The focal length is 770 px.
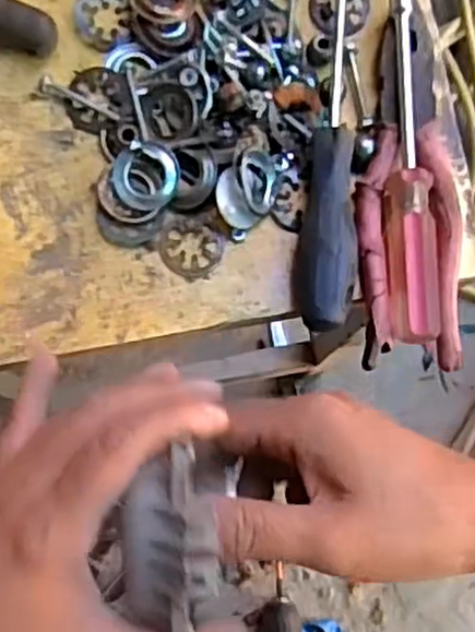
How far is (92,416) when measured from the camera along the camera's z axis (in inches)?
11.25

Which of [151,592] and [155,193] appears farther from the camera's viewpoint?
[155,193]

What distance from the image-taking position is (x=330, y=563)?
267 mm

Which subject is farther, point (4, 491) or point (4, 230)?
point (4, 230)

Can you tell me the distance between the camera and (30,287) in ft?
1.29

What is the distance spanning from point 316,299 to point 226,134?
0.305 ft

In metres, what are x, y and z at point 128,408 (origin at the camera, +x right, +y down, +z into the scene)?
(-0.040, 0.035, 0.285)

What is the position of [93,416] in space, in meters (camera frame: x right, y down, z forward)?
(-0.053, 0.038, 0.286)

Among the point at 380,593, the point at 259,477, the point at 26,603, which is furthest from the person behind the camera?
the point at 380,593

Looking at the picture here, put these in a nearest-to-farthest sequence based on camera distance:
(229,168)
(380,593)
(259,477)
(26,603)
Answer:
1. (26,603)
2. (259,477)
3. (229,168)
4. (380,593)

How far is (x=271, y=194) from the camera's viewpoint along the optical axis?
1.342ft

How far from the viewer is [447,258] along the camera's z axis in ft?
1.29

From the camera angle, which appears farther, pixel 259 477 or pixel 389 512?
pixel 259 477

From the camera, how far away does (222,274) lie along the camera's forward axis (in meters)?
0.40

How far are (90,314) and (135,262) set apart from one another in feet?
0.12

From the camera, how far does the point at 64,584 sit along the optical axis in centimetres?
27.0

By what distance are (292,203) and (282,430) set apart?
0.15 m

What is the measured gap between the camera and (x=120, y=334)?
391mm

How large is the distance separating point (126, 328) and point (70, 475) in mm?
129

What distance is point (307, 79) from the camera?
0.41 meters

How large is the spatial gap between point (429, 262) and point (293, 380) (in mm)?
450

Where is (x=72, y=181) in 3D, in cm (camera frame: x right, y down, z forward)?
(-8.2, -6.6, 40.5)

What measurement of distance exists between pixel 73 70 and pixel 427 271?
20.6cm
